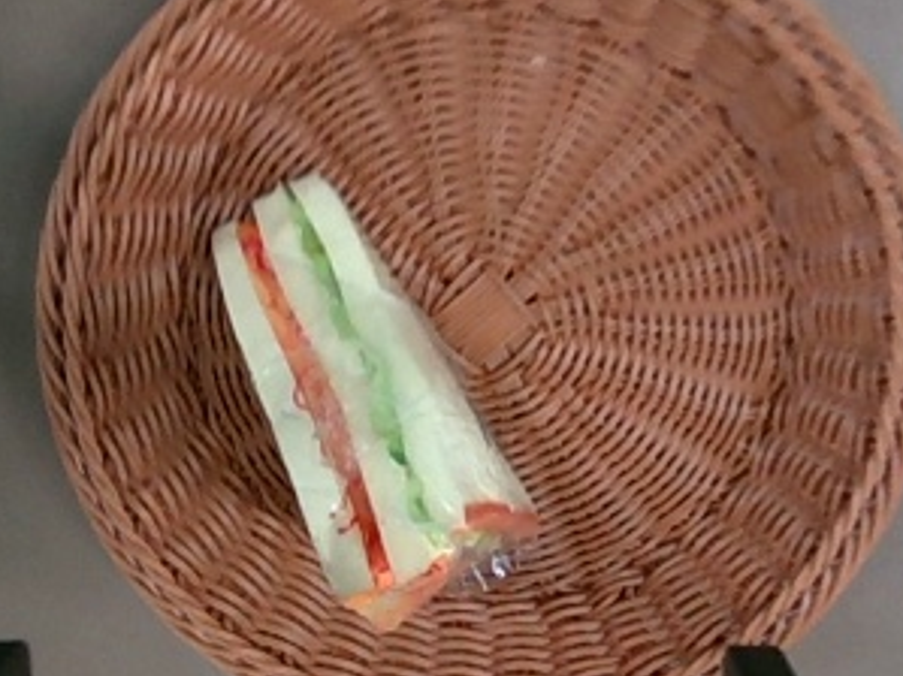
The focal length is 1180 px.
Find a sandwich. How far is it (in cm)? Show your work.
Location: (360, 408)
Edges: (279, 445), (440, 350)
Size in the image = √((440 - 279)² + (445 - 350)²) = 187 px
Real size ≈ 5.7 cm
Depth = focal length · real size / size in the image = 1180 · 5.7 / 187 = 36.0 cm
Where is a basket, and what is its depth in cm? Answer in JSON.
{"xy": [708, 92], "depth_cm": 40.1}
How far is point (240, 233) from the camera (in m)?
0.396
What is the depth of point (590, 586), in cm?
43.7
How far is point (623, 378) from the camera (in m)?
0.417
